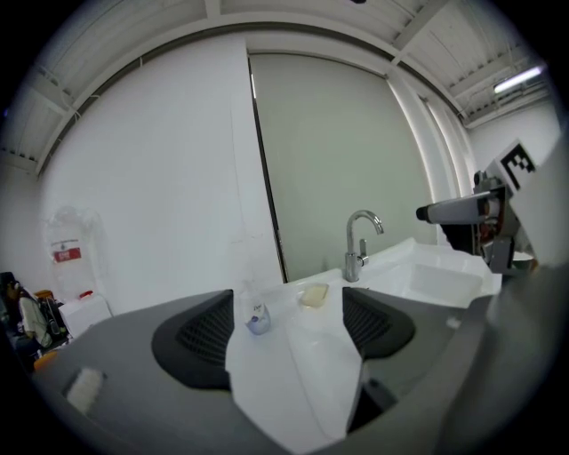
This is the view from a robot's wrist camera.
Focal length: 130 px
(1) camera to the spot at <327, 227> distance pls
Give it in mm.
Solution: 648 millimeters
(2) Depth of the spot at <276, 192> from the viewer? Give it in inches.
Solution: 24.1 inches
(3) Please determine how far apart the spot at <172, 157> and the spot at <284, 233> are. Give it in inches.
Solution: 22.6 inches
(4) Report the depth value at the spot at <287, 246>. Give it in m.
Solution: 0.615 meters
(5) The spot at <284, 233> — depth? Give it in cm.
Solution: 61.4 centimeters
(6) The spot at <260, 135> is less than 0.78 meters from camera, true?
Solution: Yes
